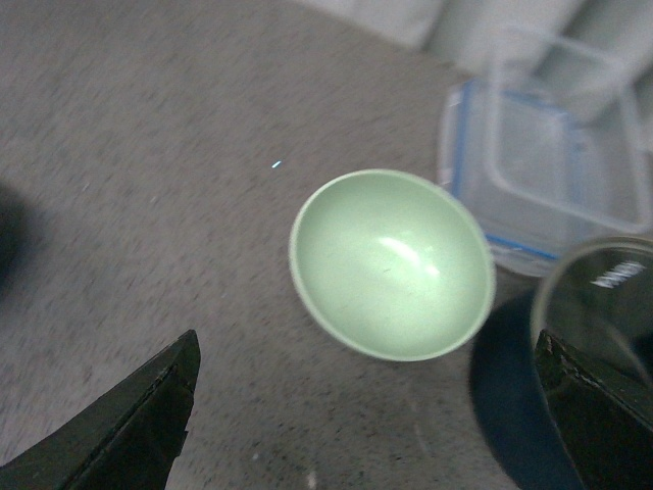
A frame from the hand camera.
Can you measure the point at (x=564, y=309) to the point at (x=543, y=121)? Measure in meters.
0.316 m

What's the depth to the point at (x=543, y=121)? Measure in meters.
0.471 m

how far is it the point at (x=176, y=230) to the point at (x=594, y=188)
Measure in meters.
0.387 m

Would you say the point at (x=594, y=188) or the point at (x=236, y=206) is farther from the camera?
the point at (x=594, y=188)

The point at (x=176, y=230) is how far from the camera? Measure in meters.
0.310 m

